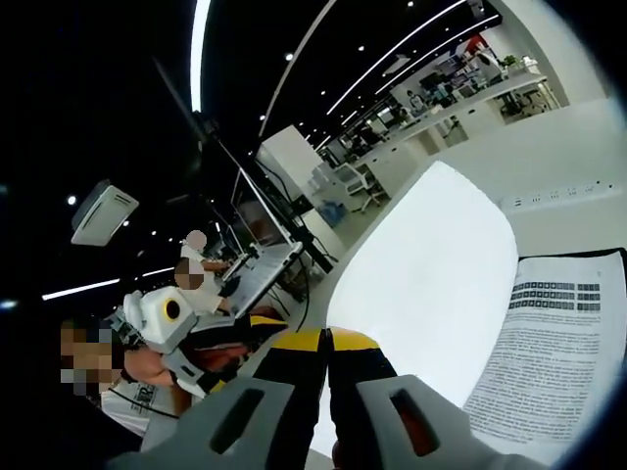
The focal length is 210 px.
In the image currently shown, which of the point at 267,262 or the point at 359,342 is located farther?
the point at 267,262

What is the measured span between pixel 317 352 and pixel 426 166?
3.011 feet

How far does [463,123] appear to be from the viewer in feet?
4.894

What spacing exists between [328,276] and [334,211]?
3490 millimetres

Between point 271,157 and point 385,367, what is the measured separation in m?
4.711

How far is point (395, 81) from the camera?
4.104m

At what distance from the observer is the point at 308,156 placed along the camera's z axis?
4.476m

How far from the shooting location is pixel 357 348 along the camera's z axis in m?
0.088

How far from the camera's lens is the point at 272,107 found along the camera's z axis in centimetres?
326.7

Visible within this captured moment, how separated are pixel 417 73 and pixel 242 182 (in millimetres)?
5748

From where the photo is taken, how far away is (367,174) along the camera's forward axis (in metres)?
3.109

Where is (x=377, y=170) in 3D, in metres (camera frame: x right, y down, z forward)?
(0.795, -0.977, 2.759)

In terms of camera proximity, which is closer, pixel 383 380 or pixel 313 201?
pixel 383 380

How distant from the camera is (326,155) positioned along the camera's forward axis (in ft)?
16.415

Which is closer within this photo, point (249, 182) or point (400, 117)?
point (249, 182)

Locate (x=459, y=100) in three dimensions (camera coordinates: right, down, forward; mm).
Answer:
(1965, -1981, 1939)

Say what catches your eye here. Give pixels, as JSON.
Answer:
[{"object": "page", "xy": [431, 265]}, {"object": "printed sheet", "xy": [549, 334]}]

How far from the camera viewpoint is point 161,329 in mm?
157
